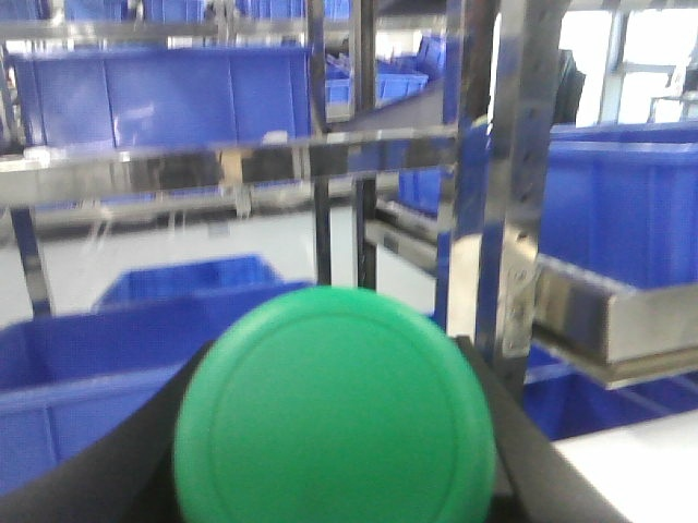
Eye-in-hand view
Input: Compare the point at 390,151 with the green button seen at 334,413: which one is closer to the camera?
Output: The green button seen at 334,413
